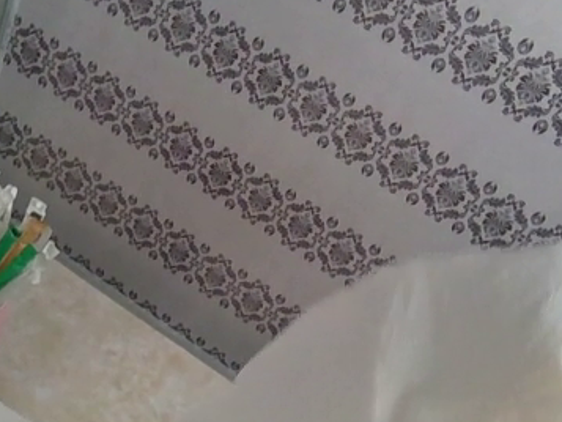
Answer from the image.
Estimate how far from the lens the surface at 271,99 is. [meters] 0.719 meters
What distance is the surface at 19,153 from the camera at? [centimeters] 85.4 centimeters
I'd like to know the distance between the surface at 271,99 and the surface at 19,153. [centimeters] 38.5 centimeters
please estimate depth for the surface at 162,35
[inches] 28.7 inches
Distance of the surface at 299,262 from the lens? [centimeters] 77.8 centimeters
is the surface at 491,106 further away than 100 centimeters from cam No
